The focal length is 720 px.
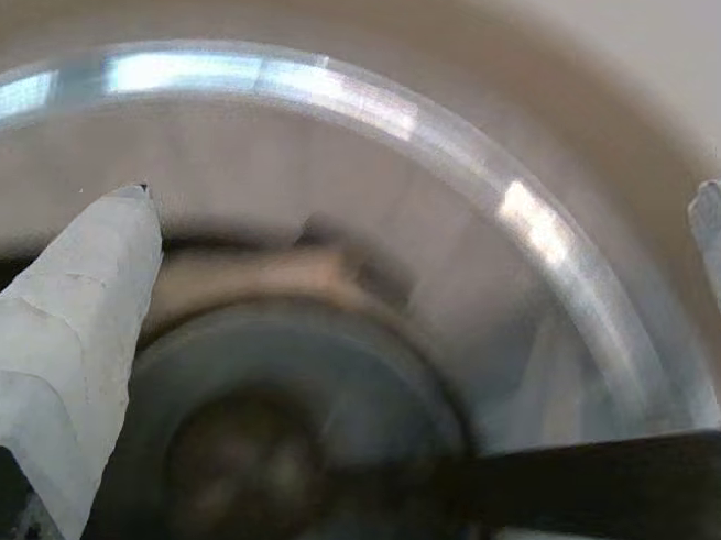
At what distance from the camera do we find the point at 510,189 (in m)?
0.17

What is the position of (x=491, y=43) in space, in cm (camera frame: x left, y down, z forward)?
(-3.5, -6.0, 18.7)

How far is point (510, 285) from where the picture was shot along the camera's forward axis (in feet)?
0.56

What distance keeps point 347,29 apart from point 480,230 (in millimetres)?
64

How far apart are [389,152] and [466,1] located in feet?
0.16

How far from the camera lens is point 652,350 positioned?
0.533 feet

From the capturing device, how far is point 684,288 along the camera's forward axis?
16.7 centimetres

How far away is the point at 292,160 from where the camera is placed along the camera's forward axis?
0.17 metres

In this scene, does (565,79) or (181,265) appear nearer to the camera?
(181,265)

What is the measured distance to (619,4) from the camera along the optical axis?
0.19 m

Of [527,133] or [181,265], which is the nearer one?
[181,265]

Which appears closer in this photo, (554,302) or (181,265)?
(181,265)

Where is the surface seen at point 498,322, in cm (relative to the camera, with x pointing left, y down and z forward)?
(-3.0, 1.1, 15.7)

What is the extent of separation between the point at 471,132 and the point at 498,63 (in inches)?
0.86

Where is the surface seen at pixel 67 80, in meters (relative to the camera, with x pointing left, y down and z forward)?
(0.075, -0.049, 0.182)

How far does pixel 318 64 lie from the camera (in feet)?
0.60

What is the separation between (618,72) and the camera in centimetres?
18.5

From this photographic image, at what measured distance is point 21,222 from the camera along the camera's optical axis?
172 millimetres

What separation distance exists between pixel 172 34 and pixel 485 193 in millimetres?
92

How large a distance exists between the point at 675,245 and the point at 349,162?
81 millimetres
